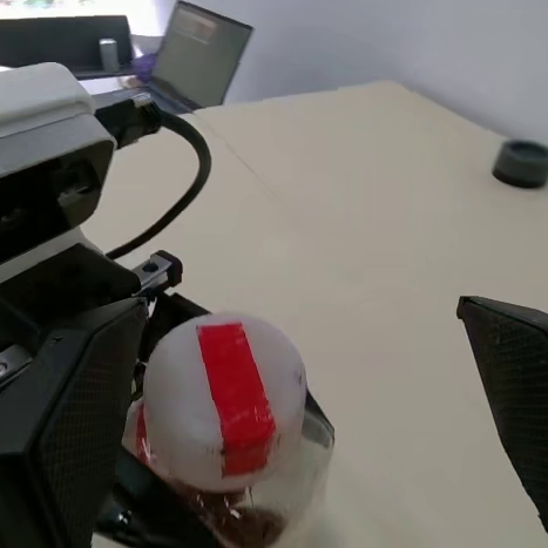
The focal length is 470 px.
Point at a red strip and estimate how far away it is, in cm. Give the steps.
Position in the image: (237, 392)
Edge pixels: (214, 402), (264, 393)
Size in the image = sqrt((264 - 214)^2 + (402 - 393)^2) = 51 px
True size: about 1.1 cm
Depth = focal length * true size / size in the image = 470 * 1.1 / 51 = 10.1 cm
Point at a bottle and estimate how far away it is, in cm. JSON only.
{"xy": [222, 424], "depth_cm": 10.1}
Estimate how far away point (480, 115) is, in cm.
67.8
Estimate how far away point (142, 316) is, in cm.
10.1
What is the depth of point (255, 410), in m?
0.103
